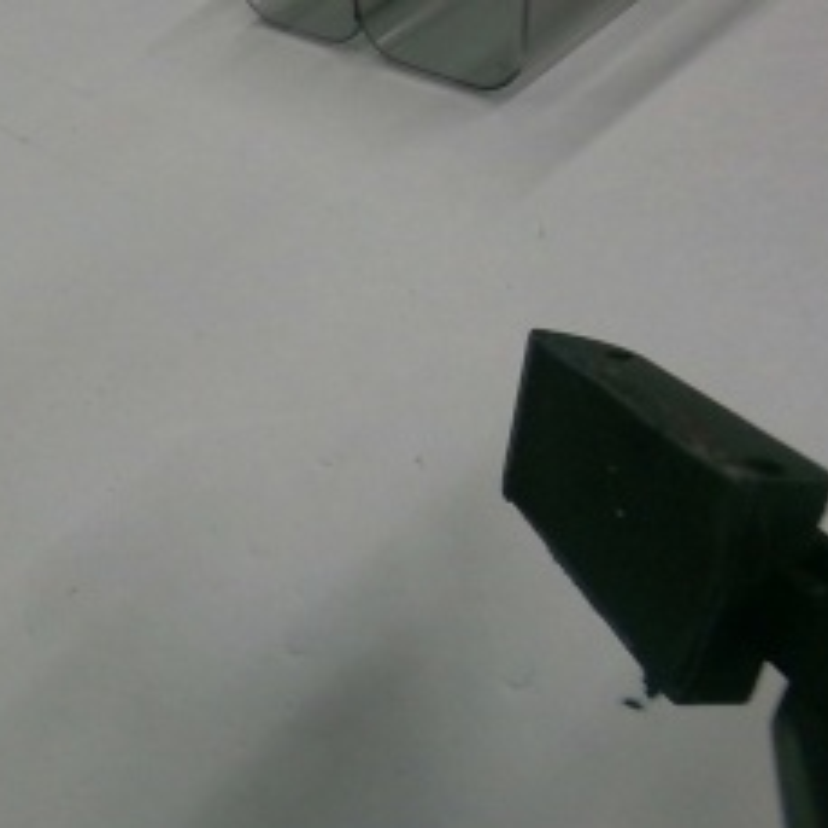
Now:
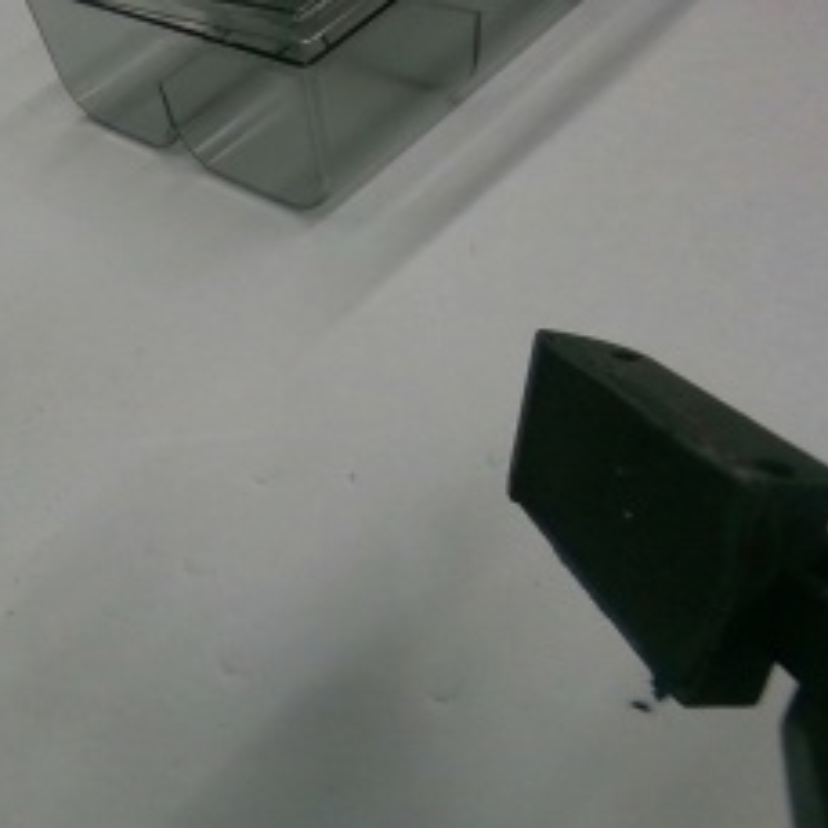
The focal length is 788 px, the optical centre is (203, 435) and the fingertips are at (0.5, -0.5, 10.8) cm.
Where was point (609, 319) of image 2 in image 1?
[688, 304]
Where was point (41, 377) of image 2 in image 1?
[100, 359]
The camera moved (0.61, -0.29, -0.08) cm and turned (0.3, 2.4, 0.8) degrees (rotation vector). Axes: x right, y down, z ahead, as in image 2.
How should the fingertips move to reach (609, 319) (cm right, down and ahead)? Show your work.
In image 1: (688, 304)
Lens distortion: small
With the camera's turn undone = (688, 304) rotated by (-0.3, -2.4, -0.8) degrees = (641, 305)
Disparity in x = 641 - 609 = 32 px
Pixels from centre = 641 - 203 = 438 px
Depth = (focal length * move right - pixels from centre * move ahead) / disparity = (788 * 0.61 - 438 * (-0.08)) / 32 = (480.68 - (-35.04)) / 32 = 515.72 / 32 = 16.1 cm
Right of the camera = (x - centre x) * depth / focal length = (609 - 203) * 16.1 / 788 = 8.3 cm
Down from the camera = (y - centre y) * depth / focal length = (319 - 435) * 16.1 / 788 = -2.4 cm
From the fingertips = (right, down, depth) - fingertips = (8.3, -2.4, 16.1) - (0.5, -0.5, 10.8) = (7.8, -1.9, 5.3) cm
If I closed now, would that point be between the fingertips? no
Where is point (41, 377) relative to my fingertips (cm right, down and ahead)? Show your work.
In image 1: (100, 359)
Lens distortion: small
With the camera's turn undone = (100, 359) rotated by (-0.3, -2.4, -0.8) degrees = (65, 364)
Disparity in x = 65 - 41 = 24 px
Pixels from centre = 65 - 203 = -138 px
Depth = (focal length * move right - pixels from centre * move ahead) / disparity = (788 * 0.61 - (-138) * (-0.08)) / 24 = (480.68 - 11.04) / 24 = 469.64 / 24 = 19.6 cm
Right of the camera = (x - centre x) * depth / focal length = (41 - 203) * 19.6 / 788 = -4.0 cm
Down from the camera = (y - centre y) * depth / focal length = (377 - 435) * 19.6 / 788 = -1.4 cm
From the fingertips = (right, down, depth) - fingertips = (-4.0, -1.4, 19.6) - (0.5, -0.5, 10.8) = (-4.5, -0.9, 8.8) cm
If I closed now, would that point be between the fingertips? no
